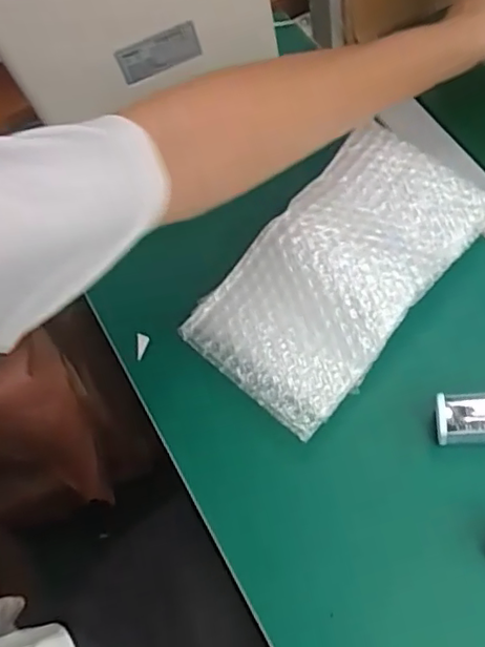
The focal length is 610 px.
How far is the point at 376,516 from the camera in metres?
0.434

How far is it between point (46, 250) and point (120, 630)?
293 millimetres

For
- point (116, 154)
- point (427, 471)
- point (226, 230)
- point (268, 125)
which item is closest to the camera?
point (116, 154)

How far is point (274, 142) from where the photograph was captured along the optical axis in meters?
0.390

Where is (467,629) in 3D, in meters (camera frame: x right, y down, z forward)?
(0.159, 0.214, 0.405)

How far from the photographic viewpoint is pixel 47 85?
44.4cm

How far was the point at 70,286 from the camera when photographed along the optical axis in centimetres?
33.4

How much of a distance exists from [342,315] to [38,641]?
1.056 feet

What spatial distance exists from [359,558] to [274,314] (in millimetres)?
186

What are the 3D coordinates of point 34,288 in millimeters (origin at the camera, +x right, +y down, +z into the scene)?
(-95, -16, 319)

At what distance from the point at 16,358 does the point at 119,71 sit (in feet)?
1.780

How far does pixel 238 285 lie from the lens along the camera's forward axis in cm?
45.6

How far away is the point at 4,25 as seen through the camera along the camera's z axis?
399 mm

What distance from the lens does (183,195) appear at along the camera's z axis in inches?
15.69

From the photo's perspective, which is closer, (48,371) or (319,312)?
(319,312)

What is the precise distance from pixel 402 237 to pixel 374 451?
0.157 m

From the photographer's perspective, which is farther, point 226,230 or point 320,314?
point 226,230

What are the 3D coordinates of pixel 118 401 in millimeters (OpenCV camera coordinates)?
(-195, 135, 1096)

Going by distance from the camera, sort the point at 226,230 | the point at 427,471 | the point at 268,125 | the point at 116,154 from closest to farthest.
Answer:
the point at 116,154 < the point at 268,125 < the point at 427,471 < the point at 226,230

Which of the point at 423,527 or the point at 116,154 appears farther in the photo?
the point at 423,527

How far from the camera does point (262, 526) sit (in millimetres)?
447

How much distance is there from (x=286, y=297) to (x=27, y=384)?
618 millimetres

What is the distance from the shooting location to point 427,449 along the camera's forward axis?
0.421m
